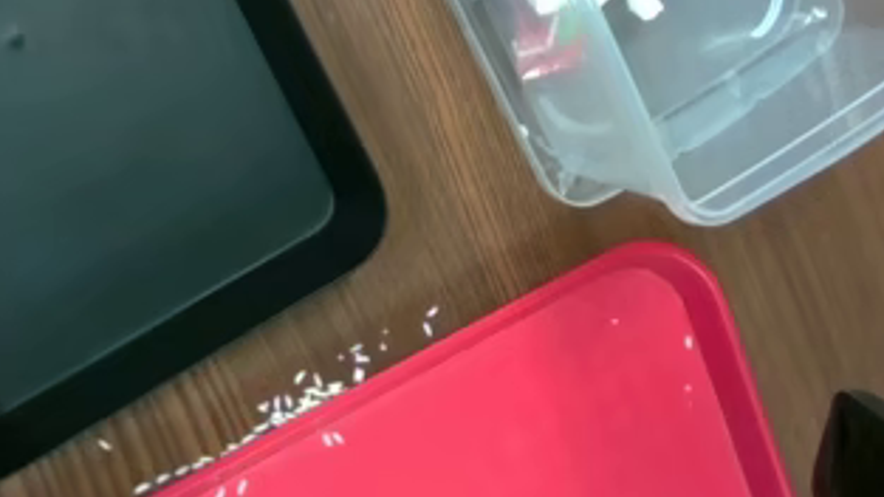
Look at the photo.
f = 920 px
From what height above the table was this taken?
14.6 in
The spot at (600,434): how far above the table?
0.0 in
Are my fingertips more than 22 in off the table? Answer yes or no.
no
